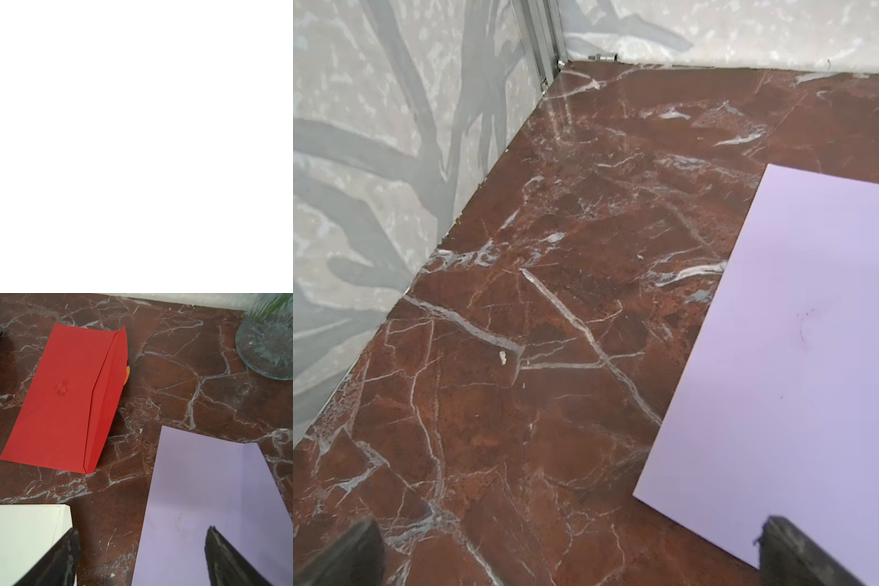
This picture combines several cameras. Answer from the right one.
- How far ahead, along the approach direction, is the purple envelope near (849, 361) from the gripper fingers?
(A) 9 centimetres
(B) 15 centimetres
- A
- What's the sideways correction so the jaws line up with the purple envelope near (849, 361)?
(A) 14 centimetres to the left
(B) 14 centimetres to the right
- B
